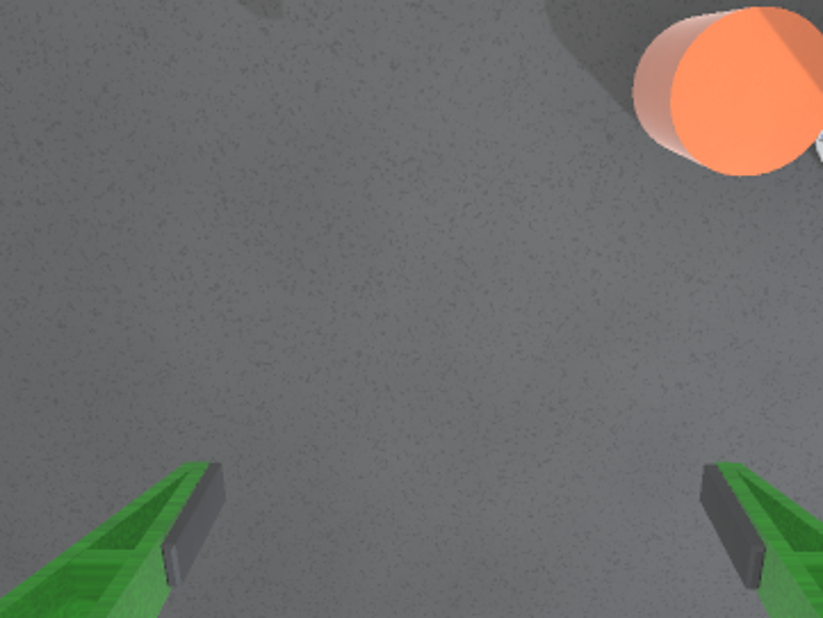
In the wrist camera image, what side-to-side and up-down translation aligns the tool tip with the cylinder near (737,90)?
Right by 7 cm, then up by 6 cm

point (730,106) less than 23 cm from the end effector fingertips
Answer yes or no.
Yes

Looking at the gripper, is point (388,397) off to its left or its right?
Left

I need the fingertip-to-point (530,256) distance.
13 cm

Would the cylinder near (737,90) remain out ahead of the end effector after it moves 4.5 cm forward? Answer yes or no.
Yes

